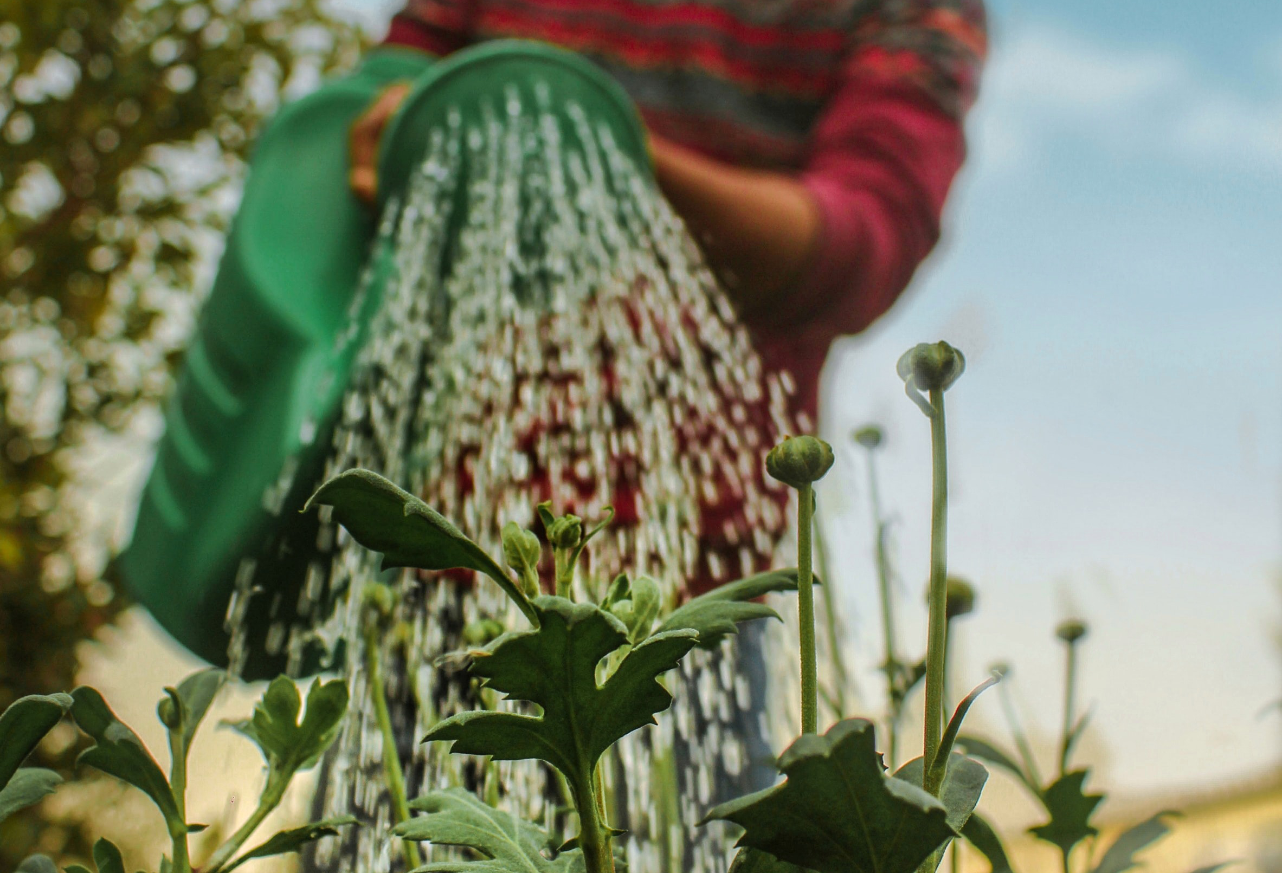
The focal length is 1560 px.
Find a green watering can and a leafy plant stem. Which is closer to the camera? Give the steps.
Green watering can: pixel (299, 334), depth ≈ 90.4 cm
Leafy plant stem: pixel (939, 589), depth ≈ 36.0 cm
Compare the depths: 36.0 < 90.4
Closer: leafy plant stem
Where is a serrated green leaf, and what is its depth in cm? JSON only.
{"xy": [566, 690], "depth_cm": 35.3}
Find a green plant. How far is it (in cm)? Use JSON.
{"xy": [885, 594], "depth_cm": 46.8}
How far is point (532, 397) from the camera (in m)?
0.931
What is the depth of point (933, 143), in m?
1.173
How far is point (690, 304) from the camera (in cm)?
99.6
